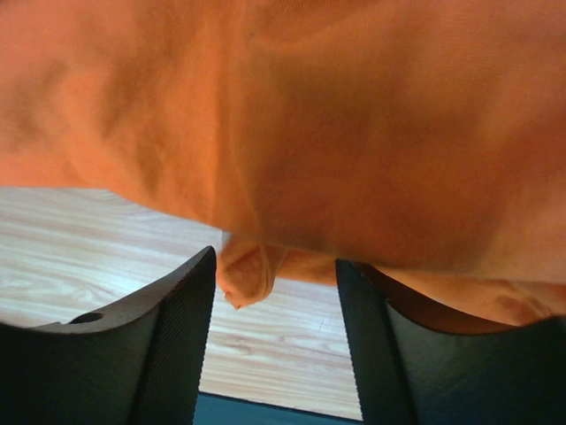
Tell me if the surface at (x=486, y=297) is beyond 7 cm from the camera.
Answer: yes
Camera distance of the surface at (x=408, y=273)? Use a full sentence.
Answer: The z-distance from the camera to the surface at (x=408, y=273) is 13.1 cm.
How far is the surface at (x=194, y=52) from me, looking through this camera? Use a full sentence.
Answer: The surface at (x=194, y=52) sits 10.6 cm from the camera.
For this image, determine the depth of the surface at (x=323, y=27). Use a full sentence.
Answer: The range from the camera to the surface at (x=323, y=27) is 9.7 cm.
